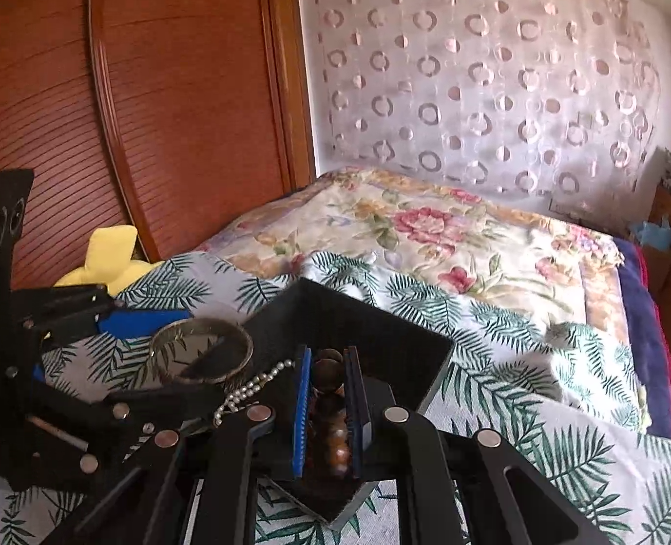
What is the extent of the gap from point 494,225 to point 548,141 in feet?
3.210

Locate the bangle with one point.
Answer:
(225, 375)

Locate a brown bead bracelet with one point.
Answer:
(330,433)

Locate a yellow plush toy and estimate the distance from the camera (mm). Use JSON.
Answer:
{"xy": [109, 259], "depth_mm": 503}

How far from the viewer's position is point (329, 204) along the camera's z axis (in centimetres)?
108.8

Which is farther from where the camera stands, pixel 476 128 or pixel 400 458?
pixel 476 128

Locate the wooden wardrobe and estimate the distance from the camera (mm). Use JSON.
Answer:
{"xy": [158, 99], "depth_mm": 688}

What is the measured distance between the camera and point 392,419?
76 mm

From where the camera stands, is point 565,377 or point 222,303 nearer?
point 222,303

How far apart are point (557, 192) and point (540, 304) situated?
132.1 cm

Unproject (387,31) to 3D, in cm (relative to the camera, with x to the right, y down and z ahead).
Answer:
(34.3, -153.4, 143.3)

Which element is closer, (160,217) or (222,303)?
(222,303)

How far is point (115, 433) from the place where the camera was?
0.253 feet

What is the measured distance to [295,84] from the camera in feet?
5.920

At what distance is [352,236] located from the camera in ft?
3.081

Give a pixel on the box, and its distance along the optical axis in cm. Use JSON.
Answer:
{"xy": [377, 328], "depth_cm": 20.0}

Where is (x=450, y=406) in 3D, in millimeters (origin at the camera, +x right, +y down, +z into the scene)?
(84, 97, 191)

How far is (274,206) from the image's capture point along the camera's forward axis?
42.49 inches

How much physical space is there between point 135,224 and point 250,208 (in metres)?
0.512

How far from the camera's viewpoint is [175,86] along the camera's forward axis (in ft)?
2.355

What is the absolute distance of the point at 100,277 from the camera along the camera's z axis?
1.628ft

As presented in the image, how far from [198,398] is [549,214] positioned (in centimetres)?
208.1
